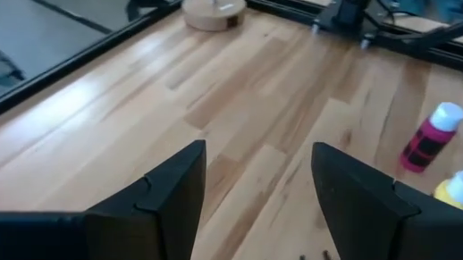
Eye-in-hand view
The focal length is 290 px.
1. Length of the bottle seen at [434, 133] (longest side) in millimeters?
101 millimeters
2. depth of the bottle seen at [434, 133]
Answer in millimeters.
327 millimeters
